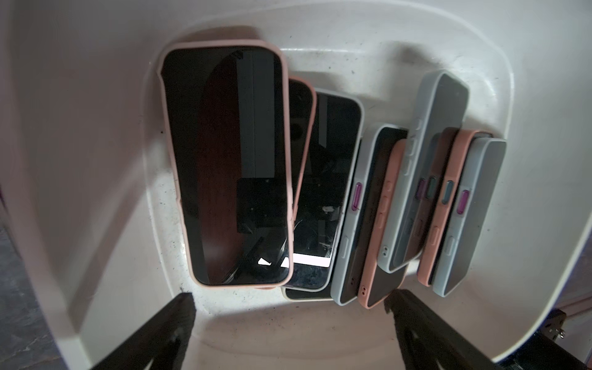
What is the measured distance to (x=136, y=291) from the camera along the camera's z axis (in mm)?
126

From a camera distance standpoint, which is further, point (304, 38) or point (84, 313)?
point (304, 38)

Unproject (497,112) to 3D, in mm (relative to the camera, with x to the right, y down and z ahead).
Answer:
(203, -66, 206)

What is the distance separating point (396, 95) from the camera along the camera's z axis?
180 millimetres

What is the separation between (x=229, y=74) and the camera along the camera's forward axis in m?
0.12

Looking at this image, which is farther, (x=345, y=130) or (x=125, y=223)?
(x=345, y=130)

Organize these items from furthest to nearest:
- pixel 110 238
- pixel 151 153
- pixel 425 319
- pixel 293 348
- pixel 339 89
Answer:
pixel 293 348 → pixel 339 89 → pixel 151 153 → pixel 110 238 → pixel 425 319

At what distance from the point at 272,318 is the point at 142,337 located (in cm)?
16.3

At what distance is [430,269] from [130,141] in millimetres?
264

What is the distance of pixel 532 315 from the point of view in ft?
0.66

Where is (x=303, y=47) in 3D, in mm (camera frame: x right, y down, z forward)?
(7, -91, 149)

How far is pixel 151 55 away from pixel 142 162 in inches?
2.33

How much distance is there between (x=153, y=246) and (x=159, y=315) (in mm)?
85

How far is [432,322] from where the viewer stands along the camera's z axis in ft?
0.24

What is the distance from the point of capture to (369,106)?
17.6 cm

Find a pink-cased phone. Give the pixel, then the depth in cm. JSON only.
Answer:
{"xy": [224, 161], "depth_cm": 13.0}

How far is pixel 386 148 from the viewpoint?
159 mm

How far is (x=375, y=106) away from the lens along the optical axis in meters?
0.18
